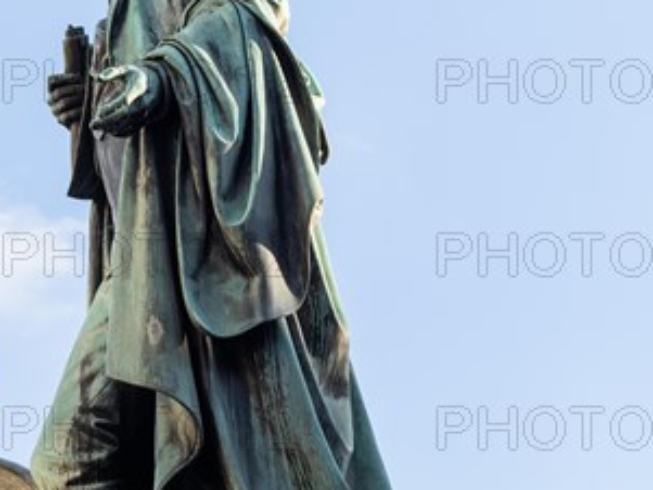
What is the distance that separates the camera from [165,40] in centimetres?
1162

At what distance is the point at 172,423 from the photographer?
11.0 m

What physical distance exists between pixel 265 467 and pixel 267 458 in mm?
31

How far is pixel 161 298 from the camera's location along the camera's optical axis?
11.1 metres

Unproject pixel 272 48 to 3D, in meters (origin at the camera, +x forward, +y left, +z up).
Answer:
(11.70, 0.18, 0.65)

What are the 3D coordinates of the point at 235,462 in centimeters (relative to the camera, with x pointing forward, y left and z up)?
(1094, 28, -68)

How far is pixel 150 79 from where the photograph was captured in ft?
37.2

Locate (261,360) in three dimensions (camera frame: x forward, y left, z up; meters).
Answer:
(11.15, 0.21, -0.37)

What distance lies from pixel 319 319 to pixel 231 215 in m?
0.50

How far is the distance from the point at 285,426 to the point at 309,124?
3.86ft

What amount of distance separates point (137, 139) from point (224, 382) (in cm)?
89

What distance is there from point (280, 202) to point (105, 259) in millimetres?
753

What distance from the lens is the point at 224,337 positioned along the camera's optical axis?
36.3ft

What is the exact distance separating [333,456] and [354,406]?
0.34 m

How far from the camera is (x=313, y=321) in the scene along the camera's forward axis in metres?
11.5

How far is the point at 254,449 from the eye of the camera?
11056 millimetres

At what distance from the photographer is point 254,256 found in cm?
1120

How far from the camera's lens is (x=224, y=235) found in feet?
36.8
